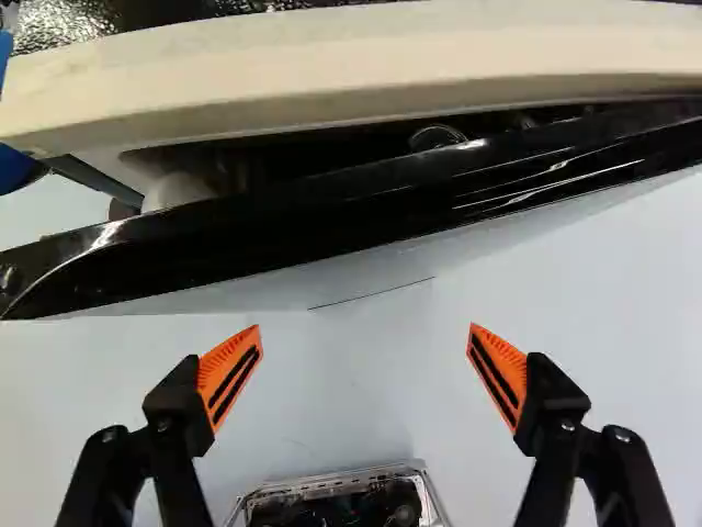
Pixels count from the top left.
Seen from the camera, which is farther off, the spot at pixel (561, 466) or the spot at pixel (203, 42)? In terms of distance to the camera, between the spot at pixel (561, 466) and the spot at pixel (203, 42) the larger belongs to the spot at pixel (203, 42).
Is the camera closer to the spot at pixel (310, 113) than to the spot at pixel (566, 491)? no
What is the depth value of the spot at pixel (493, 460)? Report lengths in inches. From where the picture was taken, the spot at pixel (493, 460) is about 33.7 inches away.
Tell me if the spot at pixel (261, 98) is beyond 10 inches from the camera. no
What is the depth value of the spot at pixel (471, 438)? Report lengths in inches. The range from the camera to the spot at pixel (471, 438) is 34.0 inches.
